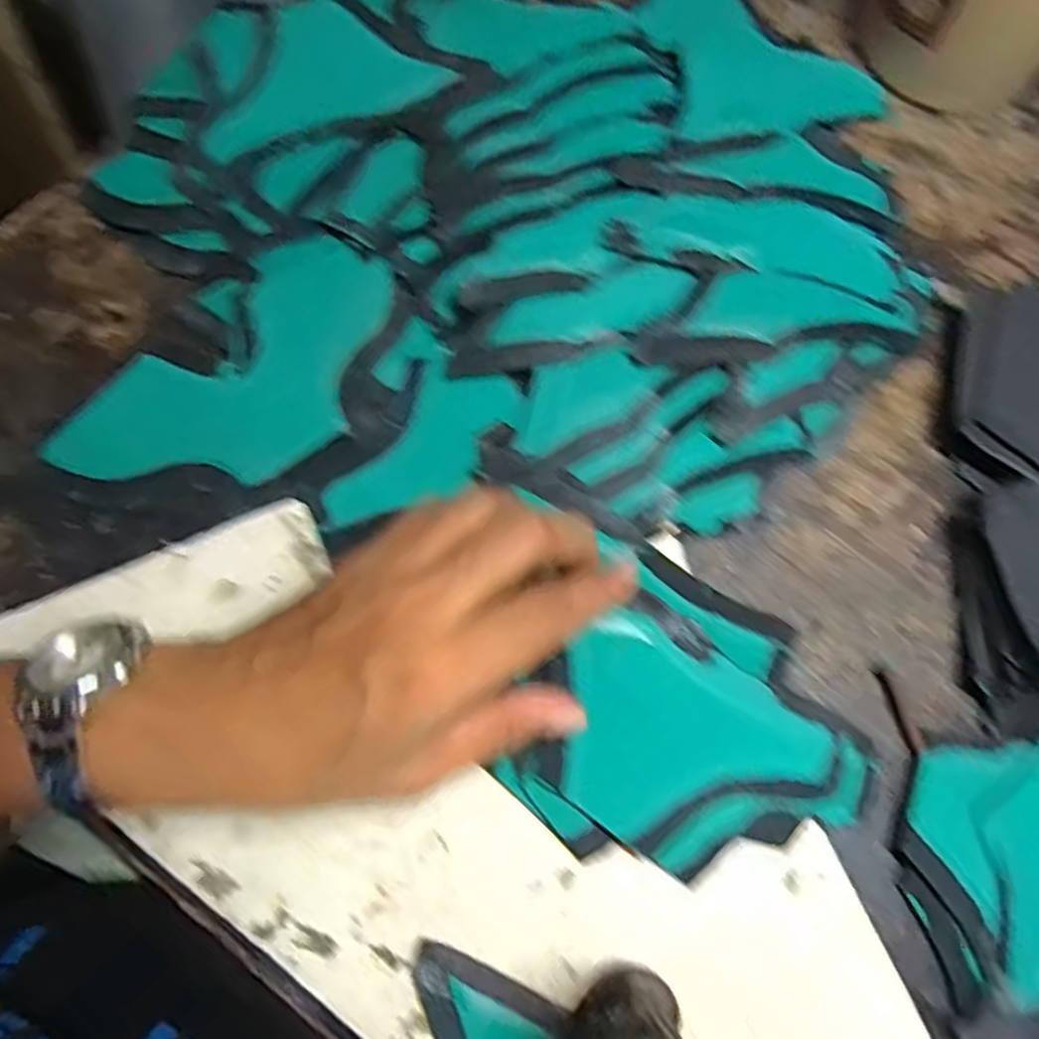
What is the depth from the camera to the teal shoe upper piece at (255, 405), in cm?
32.7
